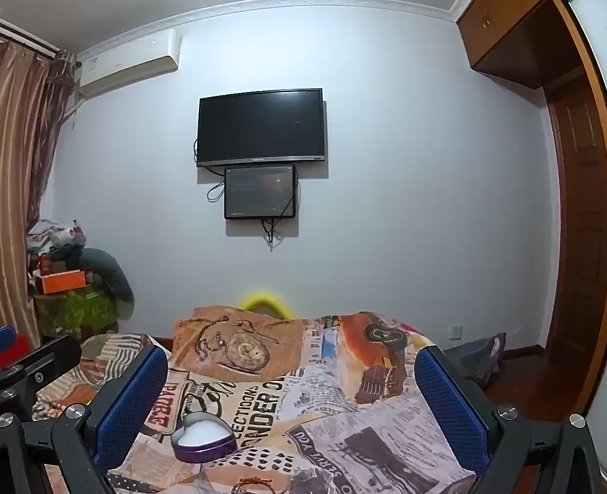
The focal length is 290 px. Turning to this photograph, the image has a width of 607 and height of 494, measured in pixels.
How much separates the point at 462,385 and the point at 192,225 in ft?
5.691

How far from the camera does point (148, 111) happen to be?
5.279 feet

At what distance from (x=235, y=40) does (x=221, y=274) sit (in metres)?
1.540

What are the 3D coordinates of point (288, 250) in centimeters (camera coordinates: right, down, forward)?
(-8.3, 1.8, 164.8)

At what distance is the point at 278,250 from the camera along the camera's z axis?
1651 mm

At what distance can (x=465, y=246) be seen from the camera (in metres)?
1.609

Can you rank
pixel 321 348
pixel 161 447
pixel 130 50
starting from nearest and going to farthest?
pixel 161 447
pixel 321 348
pixel 130 50

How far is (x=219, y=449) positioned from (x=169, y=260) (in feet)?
4.969

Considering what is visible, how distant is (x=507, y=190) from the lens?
1569 mm

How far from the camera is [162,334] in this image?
170.7 centimetres

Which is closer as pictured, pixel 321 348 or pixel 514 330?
pixel 321 348

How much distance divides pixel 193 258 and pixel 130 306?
603mm

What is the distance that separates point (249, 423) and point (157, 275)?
4.908 feet

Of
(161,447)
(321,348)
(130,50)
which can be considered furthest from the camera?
(130,50)

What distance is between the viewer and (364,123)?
5.183 feet

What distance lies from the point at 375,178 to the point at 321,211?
0.367m

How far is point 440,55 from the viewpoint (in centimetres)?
151.8

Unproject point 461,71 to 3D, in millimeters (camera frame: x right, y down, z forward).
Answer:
(1085, -1210, 1522)

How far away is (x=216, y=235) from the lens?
1654 millimetres

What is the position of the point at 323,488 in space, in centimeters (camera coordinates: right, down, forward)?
(2.8, 27.8, 25.5)

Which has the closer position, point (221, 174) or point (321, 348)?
point (321, 348)

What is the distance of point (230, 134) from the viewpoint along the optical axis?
5.052ft

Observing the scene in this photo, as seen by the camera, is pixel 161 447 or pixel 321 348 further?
pixel 321 348
